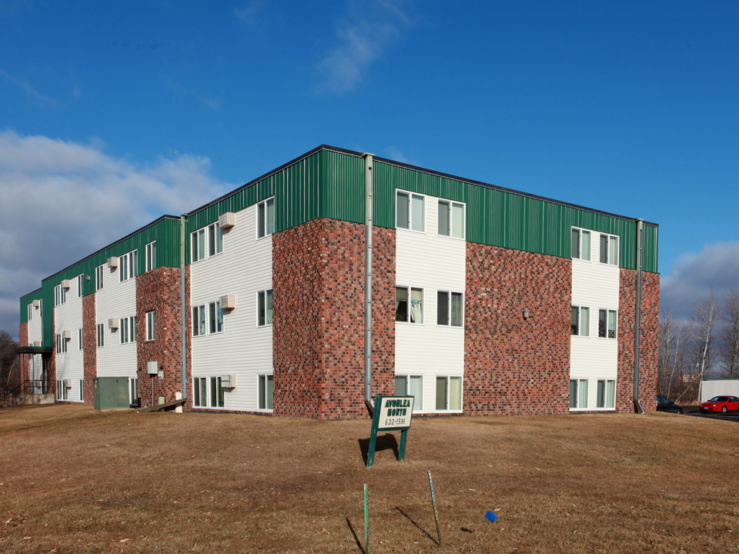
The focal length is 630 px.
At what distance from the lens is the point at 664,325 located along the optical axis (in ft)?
224

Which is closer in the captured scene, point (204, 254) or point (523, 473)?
point (523, 473)

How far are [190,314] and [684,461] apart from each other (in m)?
20.0

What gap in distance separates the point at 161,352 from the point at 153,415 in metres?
5.22

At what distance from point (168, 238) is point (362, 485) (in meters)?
20.3

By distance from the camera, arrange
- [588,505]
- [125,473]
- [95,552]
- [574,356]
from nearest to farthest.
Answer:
1. [95,552]
2. [588,505]
3. [125,473]
4. [574,356]

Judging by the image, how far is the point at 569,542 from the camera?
7.84 meters

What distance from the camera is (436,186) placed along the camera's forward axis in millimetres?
22426

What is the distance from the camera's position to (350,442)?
15.4 meters

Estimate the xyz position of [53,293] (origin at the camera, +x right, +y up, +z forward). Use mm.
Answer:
(-24258, -1267, 47528)

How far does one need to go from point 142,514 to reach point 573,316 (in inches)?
827

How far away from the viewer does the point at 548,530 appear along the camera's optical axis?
27.3 ft

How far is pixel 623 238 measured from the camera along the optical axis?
93.3 feet

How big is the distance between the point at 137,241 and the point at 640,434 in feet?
81.3

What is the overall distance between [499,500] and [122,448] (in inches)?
386

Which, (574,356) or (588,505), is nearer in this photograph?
(588,505)

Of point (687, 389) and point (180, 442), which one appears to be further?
point (687, 389)

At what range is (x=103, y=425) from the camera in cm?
1991

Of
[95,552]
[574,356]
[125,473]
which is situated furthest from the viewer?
[574,356]

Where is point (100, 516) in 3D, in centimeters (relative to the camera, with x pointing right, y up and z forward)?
(-399, -355, 919)

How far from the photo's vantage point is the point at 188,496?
1042 cm

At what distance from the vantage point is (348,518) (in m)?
8.92

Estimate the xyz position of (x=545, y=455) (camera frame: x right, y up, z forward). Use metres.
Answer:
(4.10, -4.16, 14.68)
